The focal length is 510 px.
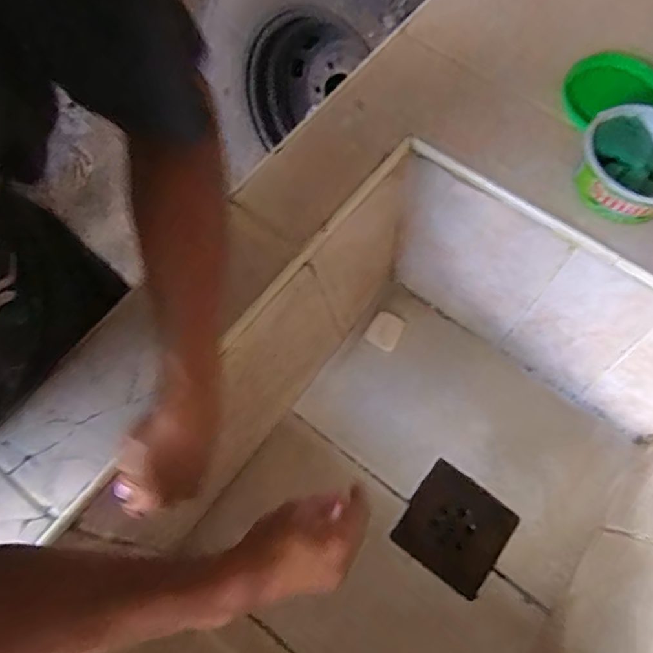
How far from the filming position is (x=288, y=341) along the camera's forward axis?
0.543 meters

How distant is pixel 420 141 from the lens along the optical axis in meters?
0.537

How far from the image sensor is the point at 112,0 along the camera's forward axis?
433 mm

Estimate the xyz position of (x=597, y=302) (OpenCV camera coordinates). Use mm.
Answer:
(282, -24, 518)

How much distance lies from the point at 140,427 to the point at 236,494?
0.218 m

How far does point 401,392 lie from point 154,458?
1.047ft

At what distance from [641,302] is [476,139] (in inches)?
9.37

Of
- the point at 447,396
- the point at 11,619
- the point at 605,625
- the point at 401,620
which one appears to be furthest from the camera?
the point at 447,396

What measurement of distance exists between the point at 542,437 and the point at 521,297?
165 millimetres

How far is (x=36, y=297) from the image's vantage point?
1.252 ft

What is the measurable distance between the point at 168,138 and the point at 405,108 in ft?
0.837

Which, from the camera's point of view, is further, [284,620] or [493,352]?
[493,352]

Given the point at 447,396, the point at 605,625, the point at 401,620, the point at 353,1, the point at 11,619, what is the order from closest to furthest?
the point at 11,619
the point at 605,625
the point at 401,620
the point at 447,396
the point at 353,1

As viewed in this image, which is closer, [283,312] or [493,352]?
[283,312]

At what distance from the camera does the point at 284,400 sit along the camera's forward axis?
594mm

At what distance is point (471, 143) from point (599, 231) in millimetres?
160

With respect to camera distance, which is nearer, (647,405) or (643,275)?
(643,275)

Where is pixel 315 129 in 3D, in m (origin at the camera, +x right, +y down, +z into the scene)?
(-0.012, -0.210, 0.541)

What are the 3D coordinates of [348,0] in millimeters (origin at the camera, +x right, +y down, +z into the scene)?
(44, -640, 993)

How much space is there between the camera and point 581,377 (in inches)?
23.16

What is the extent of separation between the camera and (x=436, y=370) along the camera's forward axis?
0.620 metres

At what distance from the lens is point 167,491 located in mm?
394

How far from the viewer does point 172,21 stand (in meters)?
0.460
